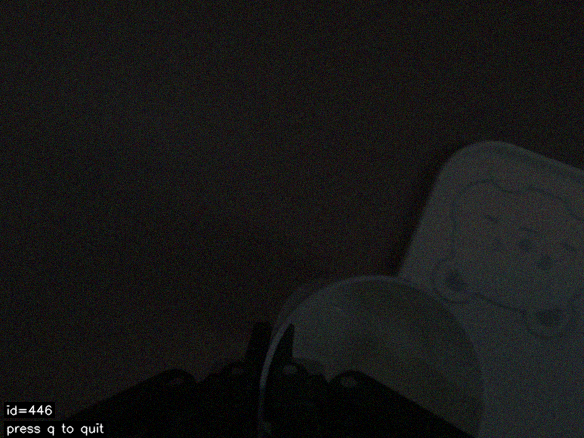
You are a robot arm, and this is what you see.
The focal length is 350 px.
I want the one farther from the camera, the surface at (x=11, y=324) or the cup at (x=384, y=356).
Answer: My answer is the surface at (x=11, y=324).
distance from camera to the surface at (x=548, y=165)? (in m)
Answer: Close to 0.213 m.
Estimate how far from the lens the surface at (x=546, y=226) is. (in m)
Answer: About 0.219 m.
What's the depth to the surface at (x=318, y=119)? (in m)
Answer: 0.230 m or so.
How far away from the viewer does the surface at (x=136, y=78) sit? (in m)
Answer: Somewhere near 0.237 m.
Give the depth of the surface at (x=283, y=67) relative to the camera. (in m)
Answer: The camera is 0.230 m from the surface at (x=283, y=67).
